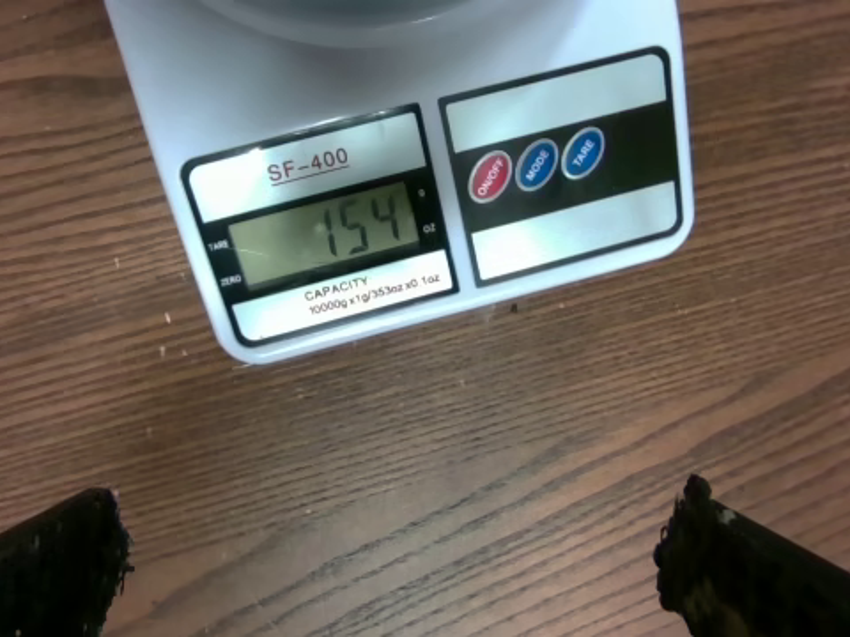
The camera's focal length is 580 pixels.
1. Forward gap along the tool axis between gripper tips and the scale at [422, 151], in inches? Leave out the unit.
3.8
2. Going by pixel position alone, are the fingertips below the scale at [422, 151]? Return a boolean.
True
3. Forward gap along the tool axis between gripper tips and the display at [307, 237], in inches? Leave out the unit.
3.4
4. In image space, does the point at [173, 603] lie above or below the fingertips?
Below
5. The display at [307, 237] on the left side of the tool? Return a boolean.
True
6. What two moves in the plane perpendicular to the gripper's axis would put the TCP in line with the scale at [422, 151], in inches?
right 0.2, up 1.7
